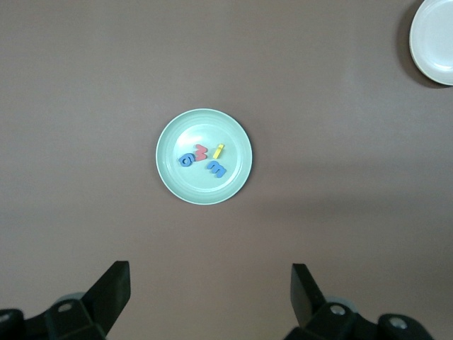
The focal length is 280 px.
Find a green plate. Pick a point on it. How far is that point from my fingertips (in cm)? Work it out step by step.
Where the fingertips would meet: at (211, 276), depth: about 16.4 cm
Green plate: at (199, 180), depth: about 59.3 cm
Forward = object depth - fingertip depth = 59.3 - 16.4 = 42.9 cm
Right of the fingertips: about -5.3 cm
Down from the fingertips: about -4.5 cm
Straight-line distance = sqrt(forward^2 + right^2 + down^2) = sqrt(42.9^2 + (-5.3)^2 + (-4.5)^2) = 43.5 cm
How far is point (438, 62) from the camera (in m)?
0.562
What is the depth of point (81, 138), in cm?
58.8
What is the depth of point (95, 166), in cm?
59.5
